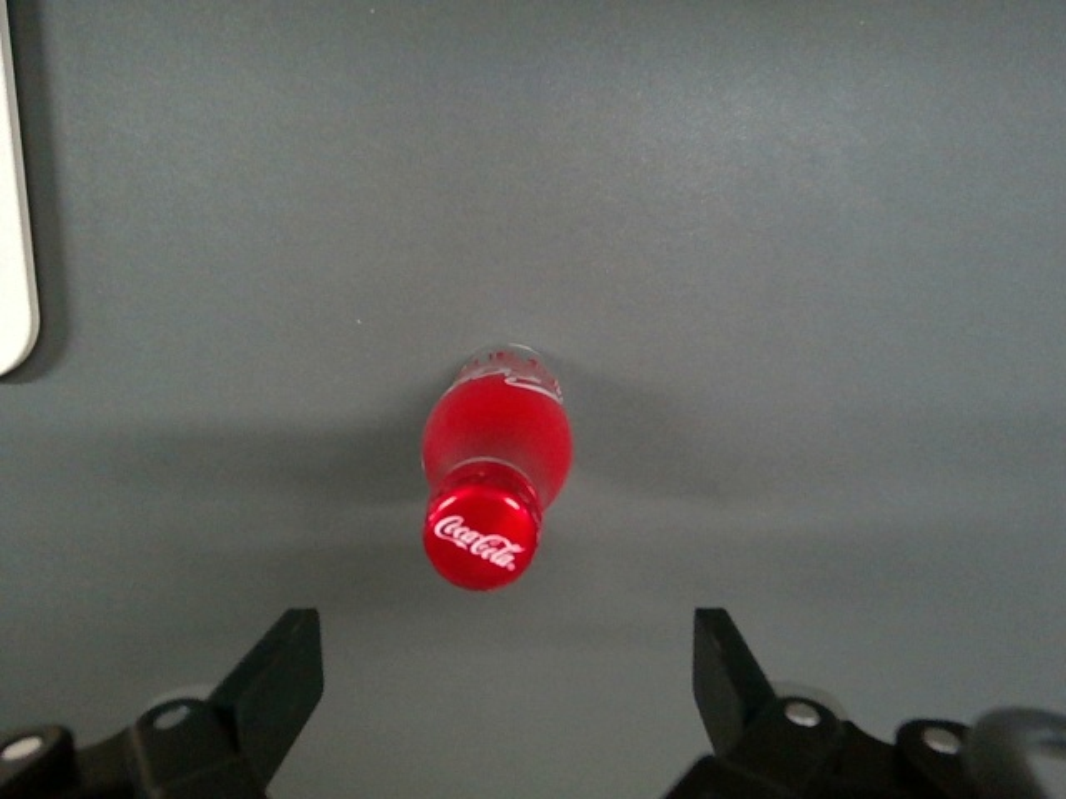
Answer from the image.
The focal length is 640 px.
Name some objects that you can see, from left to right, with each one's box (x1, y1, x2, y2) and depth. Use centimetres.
- white plastic object: [0, 2, 40, 375]; 30.4 cm
- red Coca-Cola bottle: [423, 345, 571, 589]; 17.5 cm

